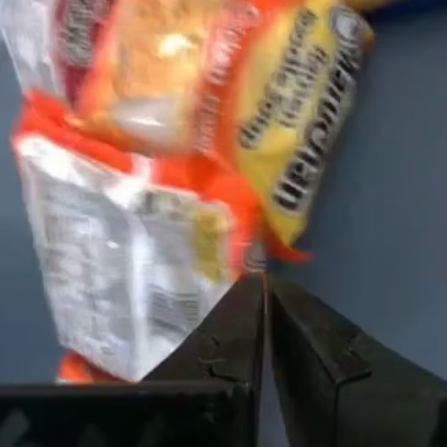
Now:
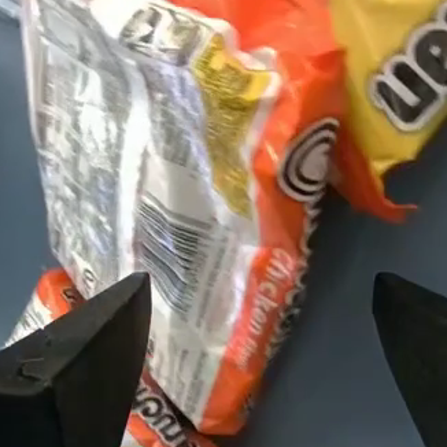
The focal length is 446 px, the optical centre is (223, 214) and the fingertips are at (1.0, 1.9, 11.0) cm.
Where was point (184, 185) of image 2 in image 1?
[182, 277]
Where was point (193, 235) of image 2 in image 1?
[193, 303]
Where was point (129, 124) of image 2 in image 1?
[134, 248]
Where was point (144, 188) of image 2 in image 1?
[152, 284]
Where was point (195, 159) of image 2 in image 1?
[188, 262]
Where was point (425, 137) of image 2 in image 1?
[306, 217]
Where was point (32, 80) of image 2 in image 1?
[37, 229]
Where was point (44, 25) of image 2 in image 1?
[45, 193]
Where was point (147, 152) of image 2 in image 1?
[151, 263]
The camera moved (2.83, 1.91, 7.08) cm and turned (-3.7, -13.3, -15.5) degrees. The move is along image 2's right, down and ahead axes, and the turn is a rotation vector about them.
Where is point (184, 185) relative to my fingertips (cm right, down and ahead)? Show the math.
Match in image 1: (182, 277)
Lens distortion: small
With the camera's turn undone = (182, 277) rotated by (3.7, 13.3, 15.5) degrees = (273, 249)
Parallax in x = 273 - 184 = 89 px
Pixels from centre = 273 - 223 = 50 px
Depth = (focal length * move right - pixels from centre * move ahead) / parallax = (446 * 2.83 - 50 * 7.08) / 89 = (1262.18 - 354) / 89 = 908.18 / 89 = 10.2 cm
Right of the camera = (x - centre x) * depth / focal length = (184 - 223) * 10.2 / 446 = -0.9 cm
Down from the camera = (y - centre y) * depth / focal length = (185 - 214) * 10.2 / 446 = -0.7 cm
From the fingertips = (right, down, depth) - fingertips = (-0.9, -0.7, 10.2) - (1.0, 1.9, 11.0) = (-1.9, -2.6, -0.8) cm
If I closed now, would that point be between the fingertips? no
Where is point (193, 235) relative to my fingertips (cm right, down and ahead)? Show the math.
Match in image 1: (193, 303)
Lens distortion: small
With the camera's turn undone = (193, 303) rotated by (3.7, 13.3, 15.5) degrees = (277, 277)
Parallax in x = 277 - 193 = 84 px
Pixels from centre = 277 - 223 = 54 px
Depth = (focal length * move right - pixels from centre * move ahead) / parallax = (446 * 2.83 - 54 * 7.08) / 84 = (1262.18 - 382.32) / 84 = 879.86 / 84 = 10.5 cm
Right of the camera = (x - centre x) * depth / focal length = (193 - 223) * 10.5 / 446 = -0.7 cm
Down from the camera = (y - centre y) * depth / focal length = (235 - 214) * 10.5 / 446 = 0.5 cm
From the fingertips = (right, down, depth) - fingertips = (-0.7, 0.5, 10.5) - (1.0, 1.9, 11.0) = (-1.7, -1.4, -0.5) cm
If I closed now, would that point be between the fingertips? maybe
